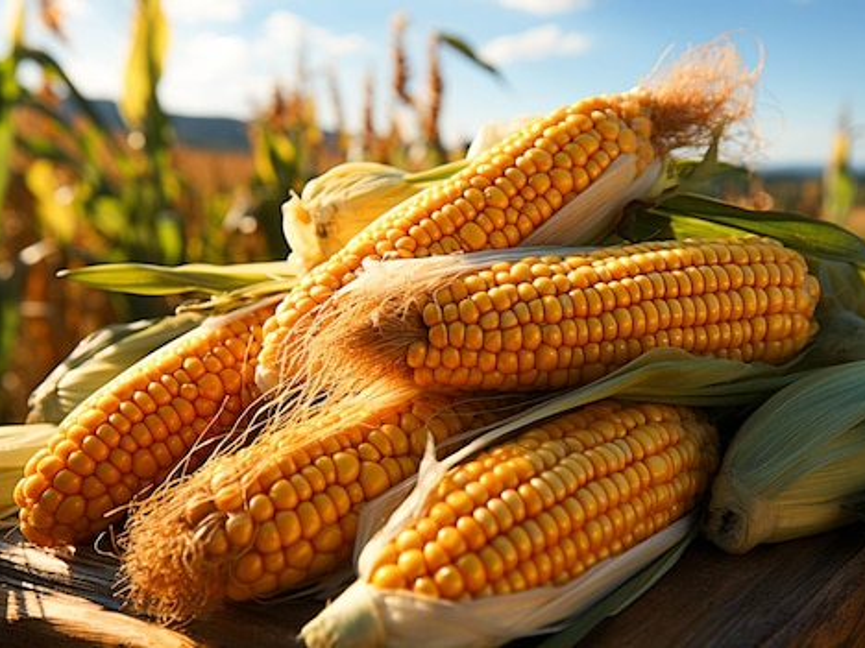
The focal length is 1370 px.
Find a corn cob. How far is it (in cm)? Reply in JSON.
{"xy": [566, 314], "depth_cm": 51.3}
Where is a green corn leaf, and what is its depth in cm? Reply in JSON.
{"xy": [843, 250], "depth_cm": 61.1}
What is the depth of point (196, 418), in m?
0.534
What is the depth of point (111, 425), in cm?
51.8
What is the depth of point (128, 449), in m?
0.519
